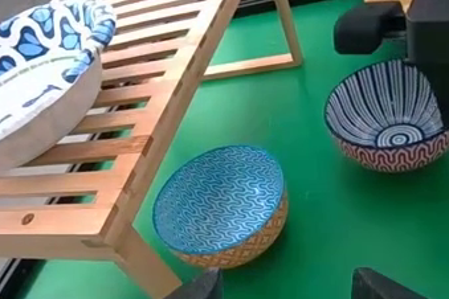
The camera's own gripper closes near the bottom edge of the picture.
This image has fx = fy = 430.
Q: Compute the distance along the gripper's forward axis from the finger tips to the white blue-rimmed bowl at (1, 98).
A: 24.6 centimeters
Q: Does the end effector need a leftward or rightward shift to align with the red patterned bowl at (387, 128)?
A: right
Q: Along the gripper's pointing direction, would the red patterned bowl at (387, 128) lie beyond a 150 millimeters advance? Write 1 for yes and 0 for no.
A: 1
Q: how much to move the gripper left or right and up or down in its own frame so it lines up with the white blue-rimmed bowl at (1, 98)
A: left by 20.5 centimeters; up by 2.4 centimeters
